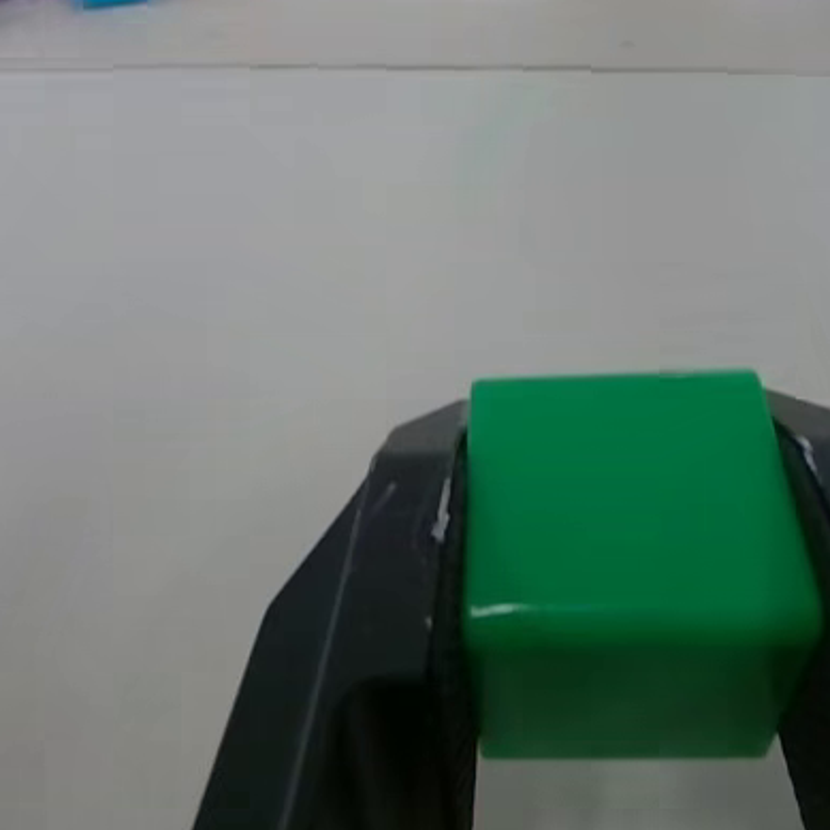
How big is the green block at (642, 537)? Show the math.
Real size ≈ 3.6 cm
Endpoints: (642, 376), (642, 756)
Size in pixels = 756 - 376 = 380 px
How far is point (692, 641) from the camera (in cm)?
6.5
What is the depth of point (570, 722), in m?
0.076
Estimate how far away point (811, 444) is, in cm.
7.2
